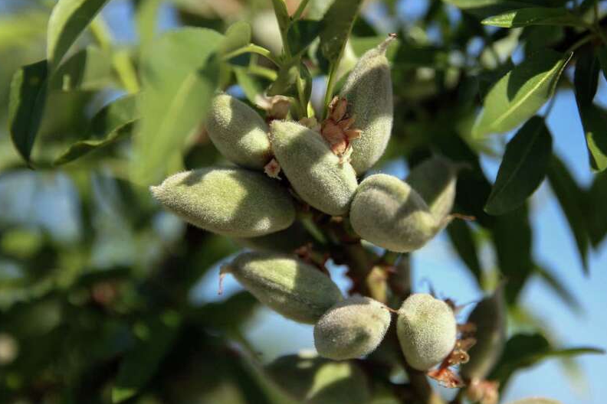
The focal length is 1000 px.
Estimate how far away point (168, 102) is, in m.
0.188
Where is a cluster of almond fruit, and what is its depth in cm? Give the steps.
Location: (330, 192)
Opposite edges: (225, 96), (444, 360)
Span in pixels = sqrt((444 - 225)^2 + (360 - 96)^2) = 343 px
Physical span: about 8.1 cm
Depth = focal length * physical span / span in pixels = 1000 * 8.1 / 343 = 23.6 cm
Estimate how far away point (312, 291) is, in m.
0.239
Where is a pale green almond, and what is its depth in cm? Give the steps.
Location: (228, 200)
Opposite edges: (151, 189), (294, 211)
Span in pixels = sqrt((294 - 151)^2 + (211 - 189)^2) = 145 px
Physical span: about 3.4 cm
Depth = focal length * physical span / span in pixels = 1000 * 3.4 / 145 = 23.4 cm
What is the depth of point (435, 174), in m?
0.261
